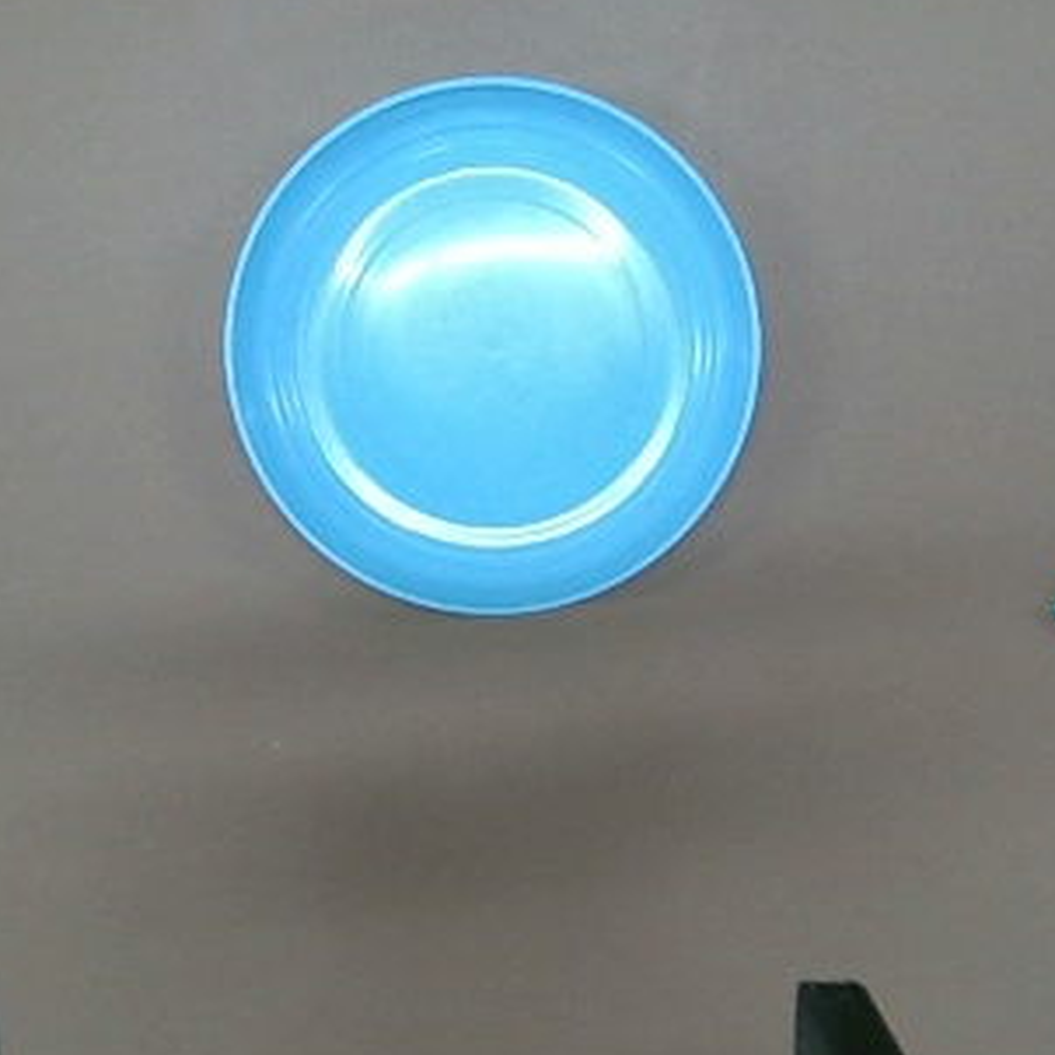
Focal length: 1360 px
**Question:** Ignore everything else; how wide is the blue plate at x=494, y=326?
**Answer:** 19.6 centimetres

